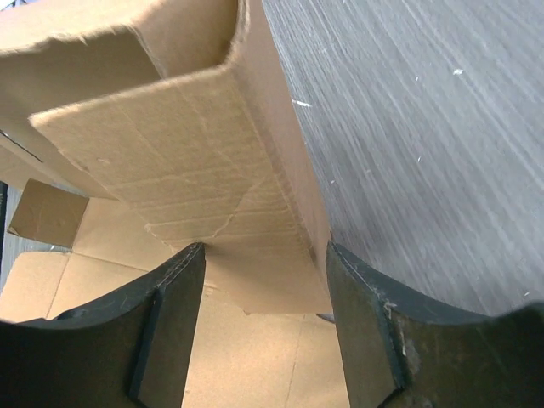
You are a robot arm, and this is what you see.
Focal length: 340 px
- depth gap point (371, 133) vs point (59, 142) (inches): 6.3
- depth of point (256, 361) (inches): 9.2
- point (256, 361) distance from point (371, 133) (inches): 7.4
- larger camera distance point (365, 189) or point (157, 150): point (365, 189)
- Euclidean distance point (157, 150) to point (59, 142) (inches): 1.1
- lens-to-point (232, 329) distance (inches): 9.7
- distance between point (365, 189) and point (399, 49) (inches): 4.9
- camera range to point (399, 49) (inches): 10.7
